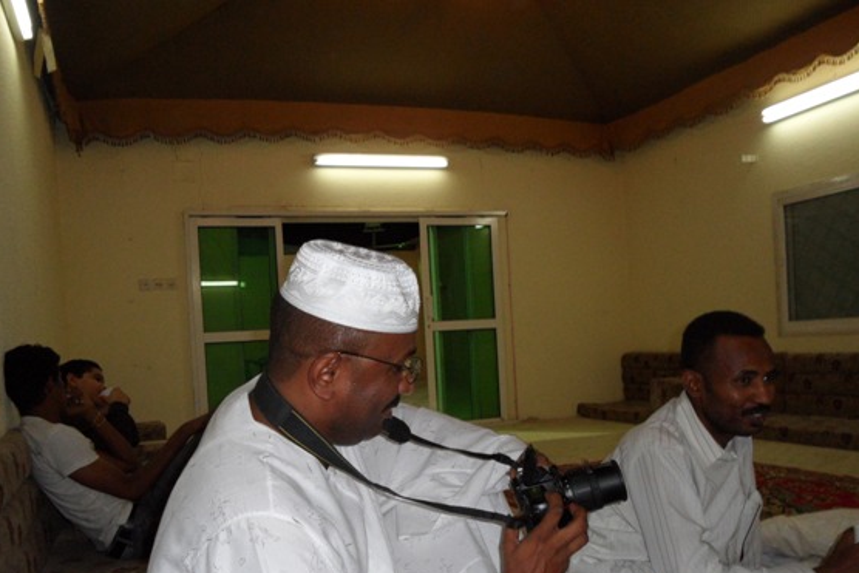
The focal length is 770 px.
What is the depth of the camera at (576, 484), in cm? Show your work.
Edges: (510, 487), (626, 487)
True size ≈ 16.8 cm
Size in pixels = 626 − 510 = 116 px
Distance = focal length × true size / size in pixels = 770 × 16.8 / 116 = 111.5 cm
